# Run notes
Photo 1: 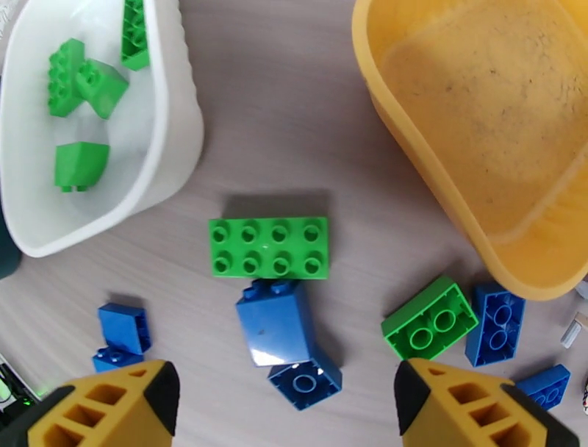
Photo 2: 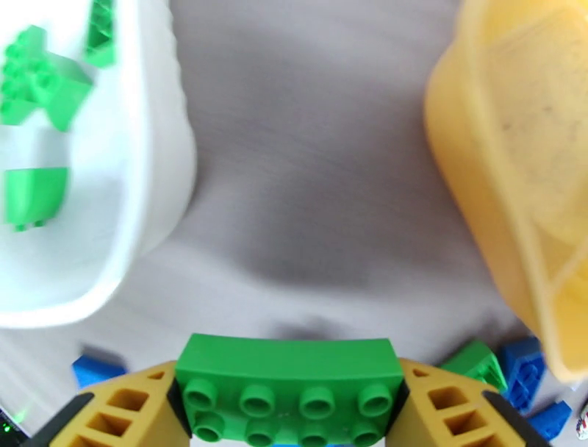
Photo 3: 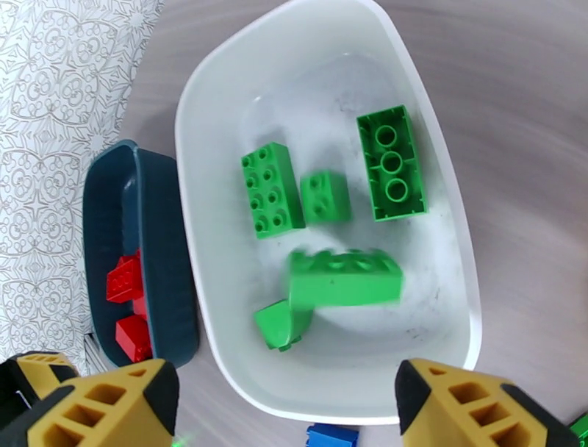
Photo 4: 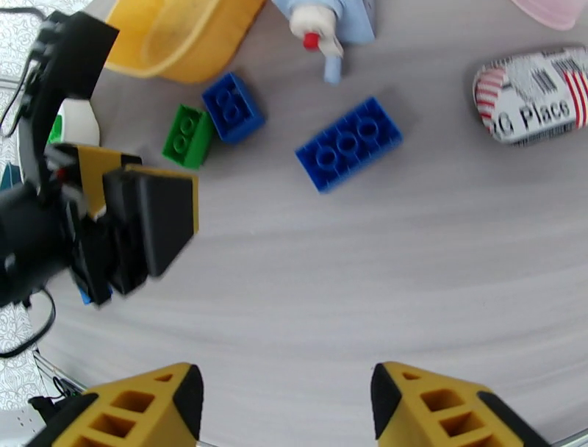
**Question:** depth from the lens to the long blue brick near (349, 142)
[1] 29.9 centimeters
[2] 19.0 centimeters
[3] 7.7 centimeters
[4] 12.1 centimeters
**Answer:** 2

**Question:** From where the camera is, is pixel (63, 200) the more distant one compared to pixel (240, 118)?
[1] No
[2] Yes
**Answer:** 1

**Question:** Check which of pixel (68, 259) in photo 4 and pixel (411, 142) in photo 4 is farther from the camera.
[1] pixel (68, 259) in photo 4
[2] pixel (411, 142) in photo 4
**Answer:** 2

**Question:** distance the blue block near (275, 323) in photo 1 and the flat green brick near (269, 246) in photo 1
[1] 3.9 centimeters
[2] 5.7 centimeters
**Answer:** 1

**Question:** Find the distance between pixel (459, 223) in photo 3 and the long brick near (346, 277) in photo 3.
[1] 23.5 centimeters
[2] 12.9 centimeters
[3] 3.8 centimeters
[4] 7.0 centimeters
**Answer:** 4

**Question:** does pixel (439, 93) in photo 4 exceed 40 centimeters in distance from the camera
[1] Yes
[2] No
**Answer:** 2

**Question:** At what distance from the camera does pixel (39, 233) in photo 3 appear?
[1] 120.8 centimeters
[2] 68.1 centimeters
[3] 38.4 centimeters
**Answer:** 3

